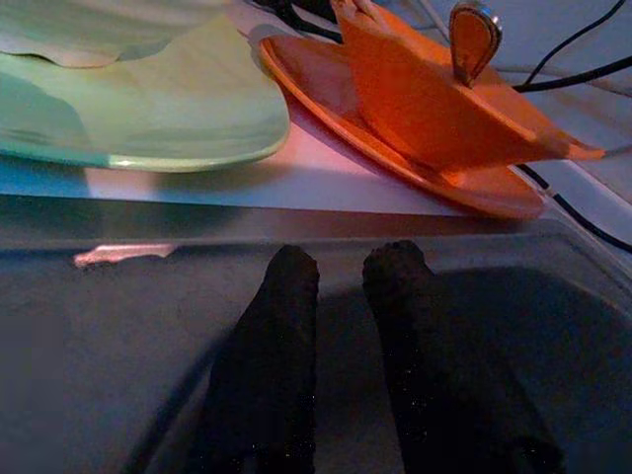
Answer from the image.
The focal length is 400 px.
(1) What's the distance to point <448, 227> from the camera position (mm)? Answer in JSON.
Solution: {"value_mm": 226}
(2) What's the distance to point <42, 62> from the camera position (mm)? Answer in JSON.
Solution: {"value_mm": 126}
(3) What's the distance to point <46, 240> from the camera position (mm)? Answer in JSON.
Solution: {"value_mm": 93}
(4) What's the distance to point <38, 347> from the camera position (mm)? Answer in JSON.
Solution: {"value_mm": 78}
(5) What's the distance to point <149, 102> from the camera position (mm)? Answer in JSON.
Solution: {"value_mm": 140}
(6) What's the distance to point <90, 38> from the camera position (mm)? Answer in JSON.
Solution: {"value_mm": 123}
